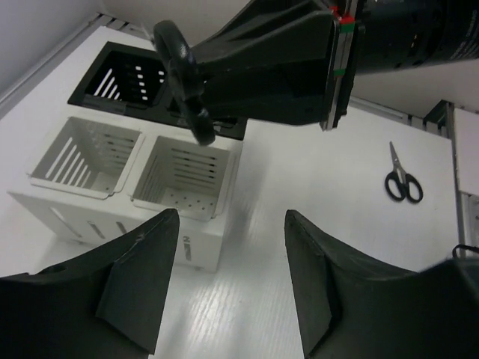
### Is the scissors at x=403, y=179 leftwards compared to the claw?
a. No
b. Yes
a

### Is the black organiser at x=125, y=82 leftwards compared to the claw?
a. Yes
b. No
a

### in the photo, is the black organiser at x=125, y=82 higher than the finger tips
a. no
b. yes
b

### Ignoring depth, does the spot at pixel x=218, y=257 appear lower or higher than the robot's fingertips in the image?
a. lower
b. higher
a

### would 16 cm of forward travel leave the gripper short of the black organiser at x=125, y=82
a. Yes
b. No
a

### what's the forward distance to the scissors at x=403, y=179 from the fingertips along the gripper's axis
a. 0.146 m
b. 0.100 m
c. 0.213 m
c

